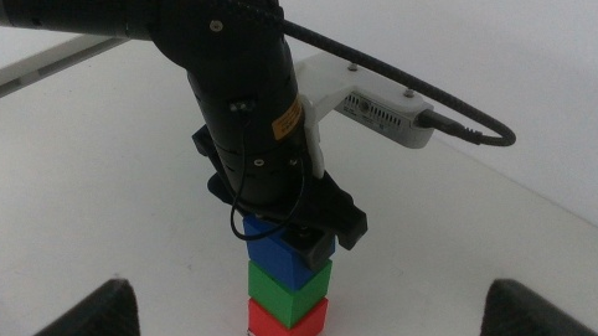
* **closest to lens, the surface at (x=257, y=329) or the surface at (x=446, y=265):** the surface at (x=257, y=329)
